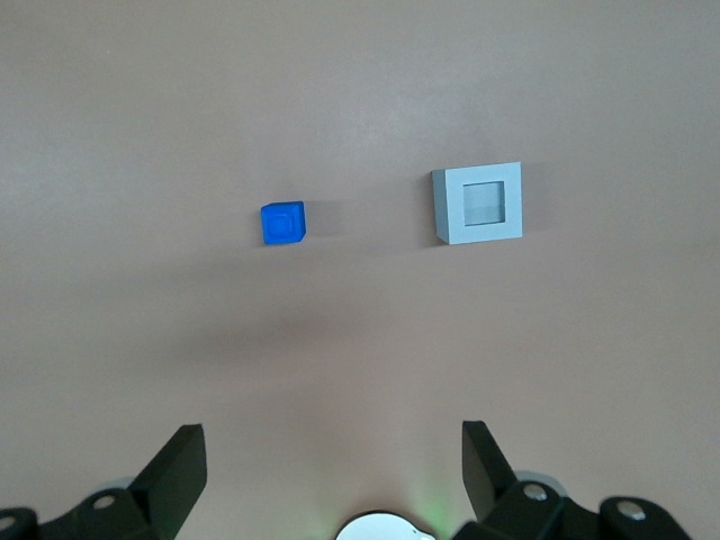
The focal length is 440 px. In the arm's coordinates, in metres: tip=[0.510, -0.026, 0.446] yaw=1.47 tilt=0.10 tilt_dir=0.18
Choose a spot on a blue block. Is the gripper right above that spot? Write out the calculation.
Blue block: at (478, 199)
Spot straight below the gripper: (349, 236)
Gap right in the image ≈ 0.160 m
Gap up in the image ≈ 0.050 m
Image right, in the arm's axes = (cos(yaw), sin(yaw)) = (cos(1.47), sin(1.47)) = (0.101, 0.995)
Image up, in the arm's axes = (-sin(yaw), cos(yaw)) = (-0.995, 0.101)
Move = gap right * image right + gap up * image up = 0.160 * (0.101, 0.995) + 0.050 * (-0.995, 0.101) = (-0.034, 0.164) m
Goal = tip + move = (0.510, -0.026) + (-0.034, 0.164) = (0.476, 0.138) m
Length of the move = sqrt((-0.034)^2 + 0.164^2) = 0.167 m
Lined up (within 0.02 m)? 0.167 >= 0.02, so no
